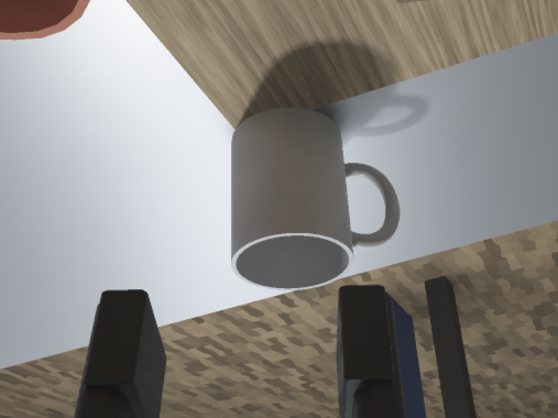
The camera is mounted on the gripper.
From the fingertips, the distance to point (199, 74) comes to 36.4 cm.
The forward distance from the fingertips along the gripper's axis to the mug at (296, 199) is 24.3 cm.
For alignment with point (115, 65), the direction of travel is left.
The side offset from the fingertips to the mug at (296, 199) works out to 0.9 cm right.
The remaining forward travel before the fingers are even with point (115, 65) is 30.5 cm.
